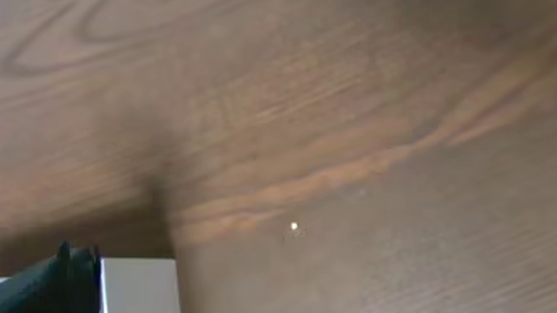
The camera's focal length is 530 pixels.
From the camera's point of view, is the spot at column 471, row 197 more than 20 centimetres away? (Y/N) Y
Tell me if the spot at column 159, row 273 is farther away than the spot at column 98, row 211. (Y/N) N
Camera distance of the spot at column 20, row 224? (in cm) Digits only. 52.8
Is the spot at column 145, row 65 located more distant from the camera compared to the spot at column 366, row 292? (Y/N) Y
